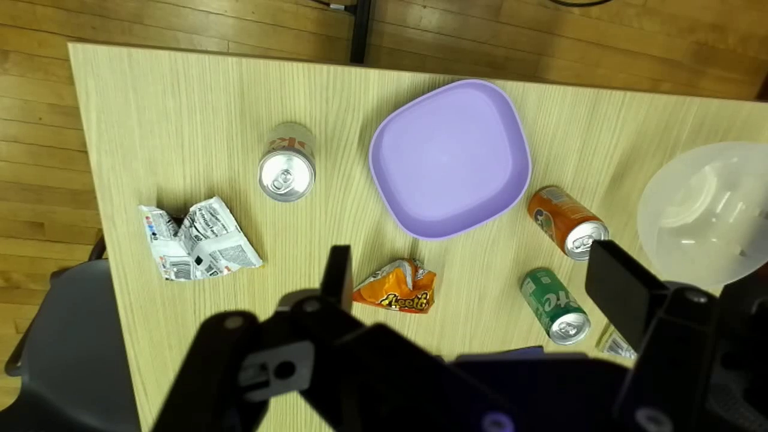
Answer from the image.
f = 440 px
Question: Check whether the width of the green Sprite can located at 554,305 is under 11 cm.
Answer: yes

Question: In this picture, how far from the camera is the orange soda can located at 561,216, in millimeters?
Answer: about 516 mm

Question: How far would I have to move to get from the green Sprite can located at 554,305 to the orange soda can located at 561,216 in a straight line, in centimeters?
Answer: about 12.7 cm

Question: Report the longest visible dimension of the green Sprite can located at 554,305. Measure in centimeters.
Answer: about 11.2 cm

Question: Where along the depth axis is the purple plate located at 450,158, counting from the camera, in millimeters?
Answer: about 546 mm

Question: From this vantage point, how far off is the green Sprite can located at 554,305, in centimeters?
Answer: about 56.9 cm

